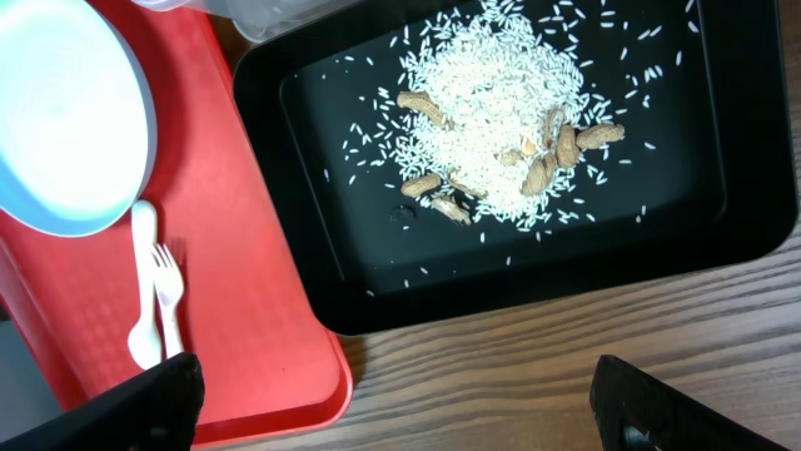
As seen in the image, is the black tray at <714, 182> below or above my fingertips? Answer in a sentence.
The black tray at <714, 182> appears above the fingertips in the image.
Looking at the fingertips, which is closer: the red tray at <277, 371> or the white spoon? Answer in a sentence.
The red tray, it's closer.
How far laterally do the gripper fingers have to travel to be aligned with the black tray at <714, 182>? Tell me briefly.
18.2 centimetres right, more or less.
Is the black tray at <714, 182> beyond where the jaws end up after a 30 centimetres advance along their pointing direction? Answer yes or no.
No.
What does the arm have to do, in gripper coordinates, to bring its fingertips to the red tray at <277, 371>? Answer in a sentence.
It's 9.8 centimetres left, 17.4 centimetres down and 17.8 centimetres forward in the gripper's frame.
